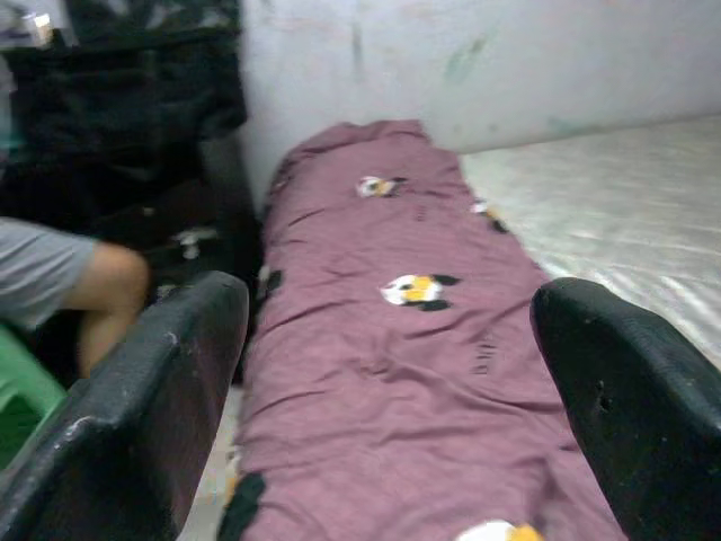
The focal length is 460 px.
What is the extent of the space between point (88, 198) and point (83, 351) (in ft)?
1.153

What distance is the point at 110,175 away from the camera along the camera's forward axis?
100.7 centimetres

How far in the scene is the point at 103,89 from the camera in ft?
2.954

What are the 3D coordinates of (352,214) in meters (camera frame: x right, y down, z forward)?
(-0.025, -0.124, 1.035)

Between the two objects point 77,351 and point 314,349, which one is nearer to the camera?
point 314,349

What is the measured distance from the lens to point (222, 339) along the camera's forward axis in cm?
8.8

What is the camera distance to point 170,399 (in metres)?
0.065

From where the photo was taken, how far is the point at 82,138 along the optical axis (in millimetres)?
933

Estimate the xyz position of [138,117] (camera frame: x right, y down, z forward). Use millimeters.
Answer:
(-453, -306, 921)

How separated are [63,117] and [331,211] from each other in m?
0.573

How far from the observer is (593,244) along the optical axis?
2.781 ft

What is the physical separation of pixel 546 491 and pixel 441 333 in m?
0.270

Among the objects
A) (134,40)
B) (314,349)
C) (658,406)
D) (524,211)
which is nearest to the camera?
(658,406)

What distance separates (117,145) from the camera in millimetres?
939

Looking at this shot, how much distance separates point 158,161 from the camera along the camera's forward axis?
3.230 ft

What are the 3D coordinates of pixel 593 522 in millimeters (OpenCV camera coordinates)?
(183, 201, 364)

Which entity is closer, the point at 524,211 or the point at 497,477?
the point at 497,477

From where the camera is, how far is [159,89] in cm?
90.7

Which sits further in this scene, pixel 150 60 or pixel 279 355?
pixel 150 60

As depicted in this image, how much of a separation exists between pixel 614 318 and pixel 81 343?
3.398ft

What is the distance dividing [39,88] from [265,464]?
2.865 feet

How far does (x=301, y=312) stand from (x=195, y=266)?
48.5 cm

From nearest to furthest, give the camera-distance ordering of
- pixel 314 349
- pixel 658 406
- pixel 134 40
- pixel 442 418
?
pixel 658 406, pixel 442 418, pixel 314 349, pixel 134 40
